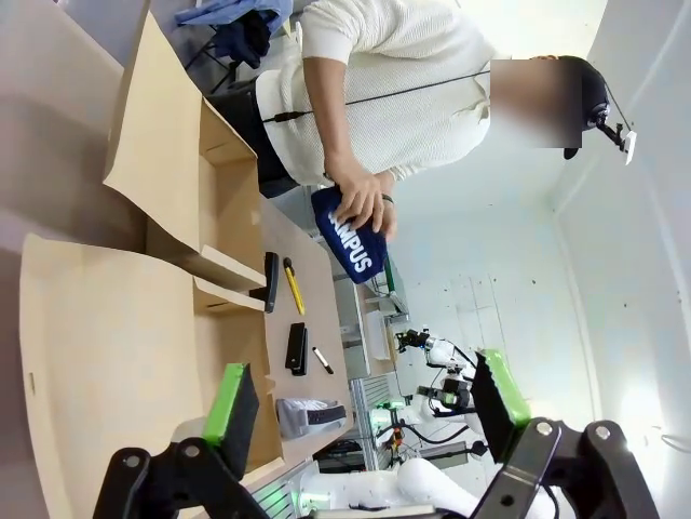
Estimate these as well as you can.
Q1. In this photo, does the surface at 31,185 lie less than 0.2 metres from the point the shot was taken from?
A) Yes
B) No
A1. B

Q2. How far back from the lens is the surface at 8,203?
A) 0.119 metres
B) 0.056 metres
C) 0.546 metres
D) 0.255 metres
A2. D

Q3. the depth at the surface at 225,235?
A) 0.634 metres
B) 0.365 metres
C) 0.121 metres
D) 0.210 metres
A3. A

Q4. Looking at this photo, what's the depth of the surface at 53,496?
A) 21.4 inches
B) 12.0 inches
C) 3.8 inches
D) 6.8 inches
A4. D

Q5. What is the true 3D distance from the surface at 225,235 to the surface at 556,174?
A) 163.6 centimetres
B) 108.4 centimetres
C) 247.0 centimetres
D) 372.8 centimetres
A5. D

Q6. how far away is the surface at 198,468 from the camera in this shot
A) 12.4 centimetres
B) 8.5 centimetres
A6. B

